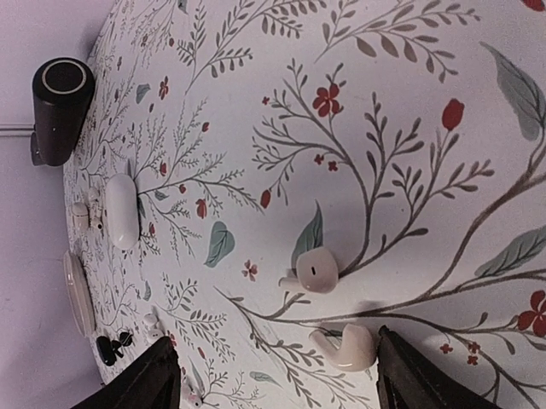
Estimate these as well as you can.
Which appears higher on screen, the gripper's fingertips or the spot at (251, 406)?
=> The gripper's fingertips.
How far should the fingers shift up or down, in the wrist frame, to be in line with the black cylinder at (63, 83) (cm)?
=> 10.7 cm up.
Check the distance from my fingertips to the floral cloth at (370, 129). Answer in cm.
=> 8.4 cm.
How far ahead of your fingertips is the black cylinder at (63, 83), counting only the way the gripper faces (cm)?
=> 29.0 cm.
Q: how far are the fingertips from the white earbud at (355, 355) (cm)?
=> 3.0 cm.
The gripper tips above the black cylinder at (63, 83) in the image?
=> No.
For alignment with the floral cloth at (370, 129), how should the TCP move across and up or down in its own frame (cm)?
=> 3.2 cm right; 7.0 cm up.
